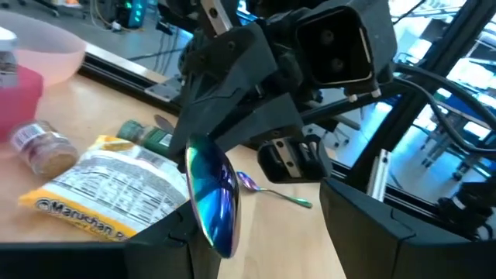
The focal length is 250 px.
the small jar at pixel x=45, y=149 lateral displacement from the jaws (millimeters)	left: 211
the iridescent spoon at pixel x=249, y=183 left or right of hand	left
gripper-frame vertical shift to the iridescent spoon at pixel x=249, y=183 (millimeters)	down: 131
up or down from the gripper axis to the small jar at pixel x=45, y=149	down
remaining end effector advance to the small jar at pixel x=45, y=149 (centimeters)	12.8
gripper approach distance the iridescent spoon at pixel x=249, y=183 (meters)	0.236
